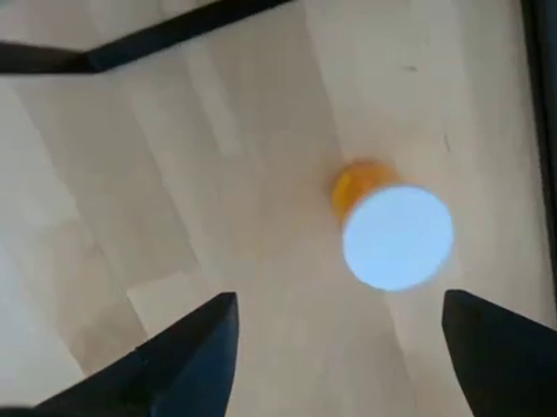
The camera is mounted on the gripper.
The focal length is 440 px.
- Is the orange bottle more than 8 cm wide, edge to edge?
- no
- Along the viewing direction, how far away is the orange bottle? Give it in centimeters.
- about 17.2 cm
